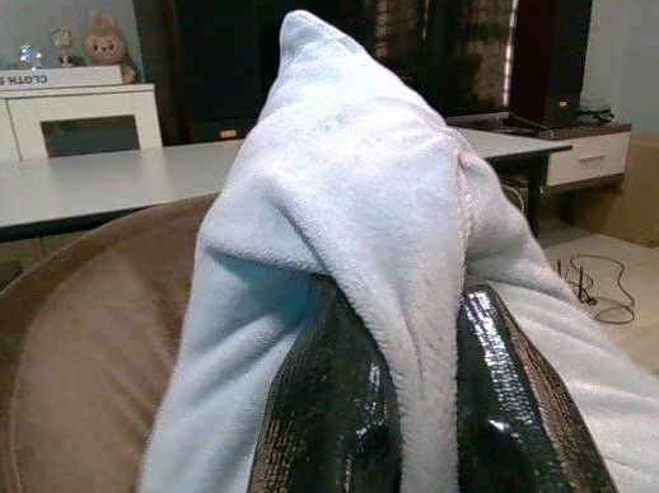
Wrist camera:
Query: How much distance separates the camera from the surface at (3, 376)?
Result: 54.8 cm
Query: What is the distance between the camera and the surface at (85, 375)?
Result: 60.4 cm
Query: How far is the surface at (141, 226) from where the picture was taken?
Result: 77.4 cm
